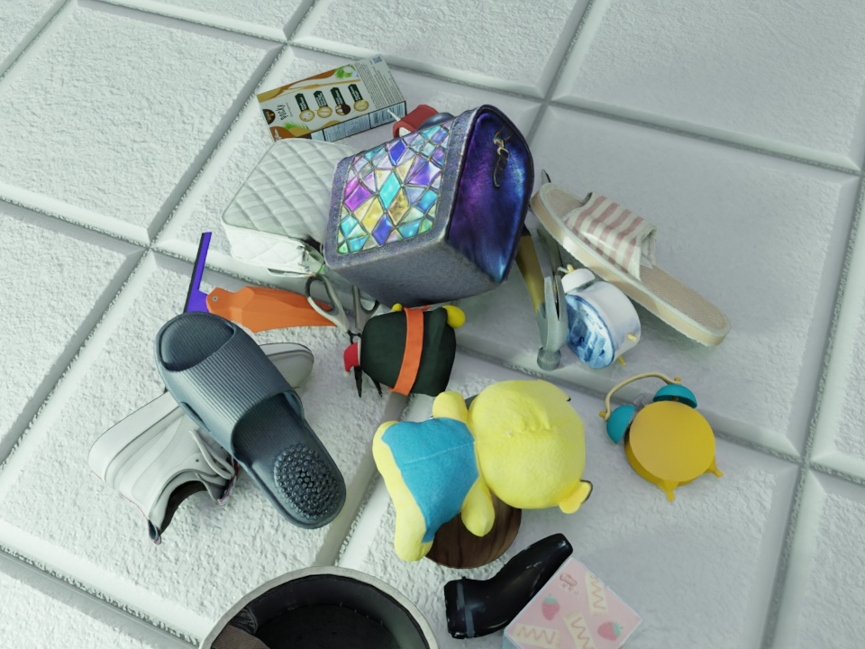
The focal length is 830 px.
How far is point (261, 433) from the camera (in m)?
0.78
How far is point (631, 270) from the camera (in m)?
0.89
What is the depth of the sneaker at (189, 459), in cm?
88.4
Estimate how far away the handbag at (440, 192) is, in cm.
93.4
